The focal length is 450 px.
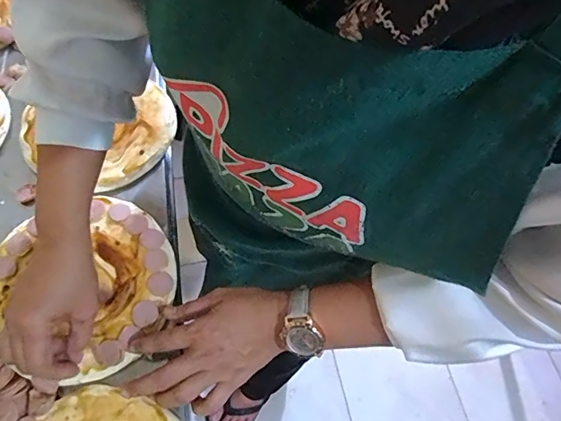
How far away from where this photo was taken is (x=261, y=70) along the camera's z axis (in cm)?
19.1

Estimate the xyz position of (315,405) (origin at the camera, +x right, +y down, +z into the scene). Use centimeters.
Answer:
(8.6, 52.2, 124.6)

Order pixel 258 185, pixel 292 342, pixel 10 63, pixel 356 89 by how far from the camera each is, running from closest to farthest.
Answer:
pixel 356 89
pixel 258 185
pixel 292 342
pixel 10 63

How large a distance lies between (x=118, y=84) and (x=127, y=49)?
0.112 feet

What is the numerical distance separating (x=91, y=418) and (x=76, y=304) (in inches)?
5.10

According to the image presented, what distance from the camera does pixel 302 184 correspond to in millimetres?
256

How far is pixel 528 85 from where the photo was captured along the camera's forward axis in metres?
0.17

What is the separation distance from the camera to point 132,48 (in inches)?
15.38

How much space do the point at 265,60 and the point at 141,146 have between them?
1.384 ft

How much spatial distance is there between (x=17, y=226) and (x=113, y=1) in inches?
12.29

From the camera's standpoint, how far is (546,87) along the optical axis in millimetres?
167

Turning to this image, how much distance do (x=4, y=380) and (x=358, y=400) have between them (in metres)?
1.03

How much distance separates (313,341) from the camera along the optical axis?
1.304 feet

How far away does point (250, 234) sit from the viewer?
439 millimetres

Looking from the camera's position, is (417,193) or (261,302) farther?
(261,302)

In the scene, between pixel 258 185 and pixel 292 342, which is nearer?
pixel 258 185

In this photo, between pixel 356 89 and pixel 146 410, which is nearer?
pixel 356 89

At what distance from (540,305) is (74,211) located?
35.8 centimetres

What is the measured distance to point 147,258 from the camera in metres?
0.50

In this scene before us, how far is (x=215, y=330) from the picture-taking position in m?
0.42

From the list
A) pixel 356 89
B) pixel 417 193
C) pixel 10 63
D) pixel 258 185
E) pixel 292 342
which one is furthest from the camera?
pixel 10 63

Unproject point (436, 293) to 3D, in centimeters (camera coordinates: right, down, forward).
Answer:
(11.4, 6.1, 35.3)

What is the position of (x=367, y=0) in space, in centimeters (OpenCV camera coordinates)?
(2.6, -6.5, 14.0)
